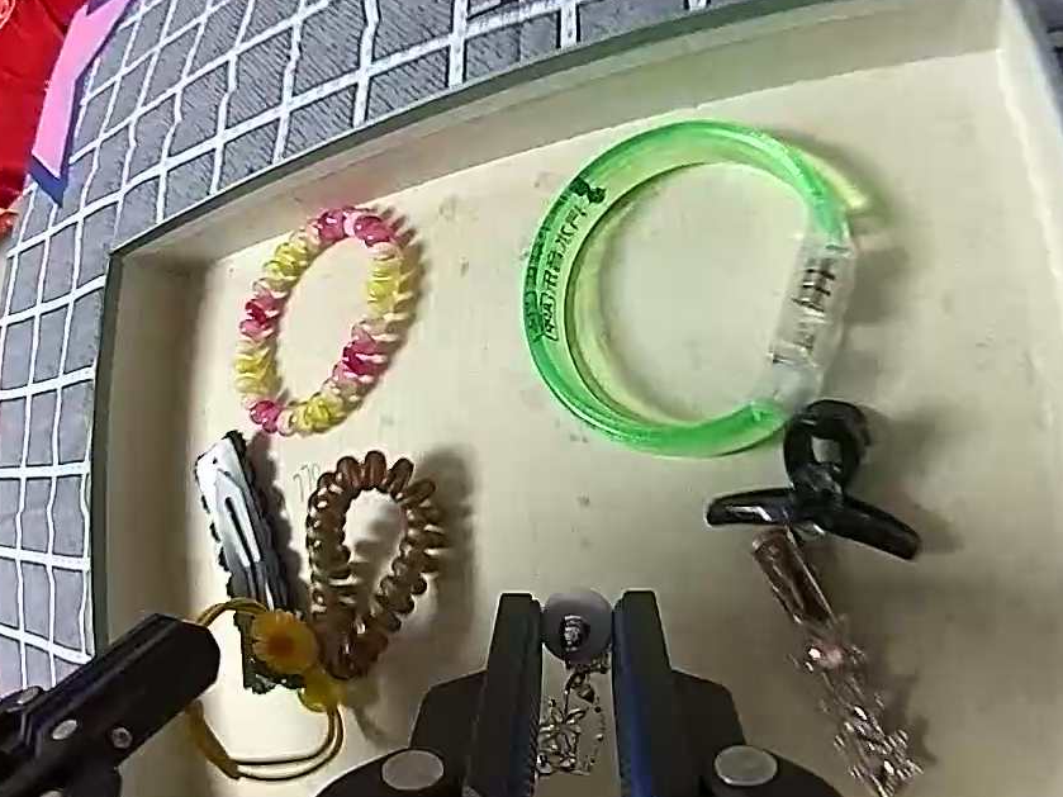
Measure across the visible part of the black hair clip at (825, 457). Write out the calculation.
Physical span ≈ 2.5 cm
Edges: (813, 528), (835, 401)
Span in pixels = √((835 - 813)² + (528 - 401)²) = 129 px
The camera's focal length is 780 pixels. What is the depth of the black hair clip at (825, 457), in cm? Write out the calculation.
Distance from the camera = focal length × physical span / span in pixels = 780 × 2.5 / 129 = 15.1 cm
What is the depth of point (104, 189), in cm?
32.2
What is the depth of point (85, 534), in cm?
29.4
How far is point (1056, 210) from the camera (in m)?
0.136
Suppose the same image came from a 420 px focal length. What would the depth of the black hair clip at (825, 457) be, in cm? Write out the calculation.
Distance from the camera = focal length × physical span / span in pixels = 420 × 2.5 / 129 = 8.1 cm
